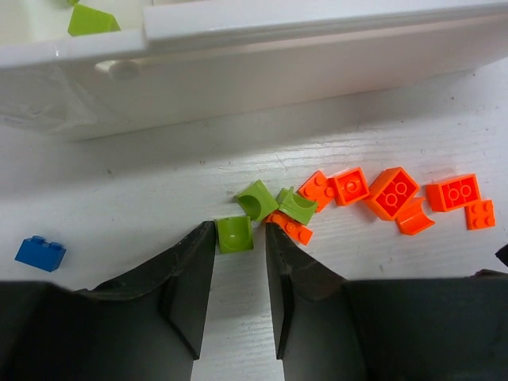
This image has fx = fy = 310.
If someone said the small orange lego seen at <480, 217> is to the right of the green lego seen at <233, 229> in this photo, would they be right?
A) no B) yes
B
Sweeping a sheet leftward across the whole view, which ends up covered first: the small orange lego seen at <480, 217> or the blue lego seen at <37, 253>?
A) the small orange lego B) the blue lego
A
If the green lego seen at <233, 229> shifted slightly left in the frame, would the horizontal distance between the green lego seen at <233, 229> and the blue lego seen at <37, 253> shrink?
A) no B) yes
B
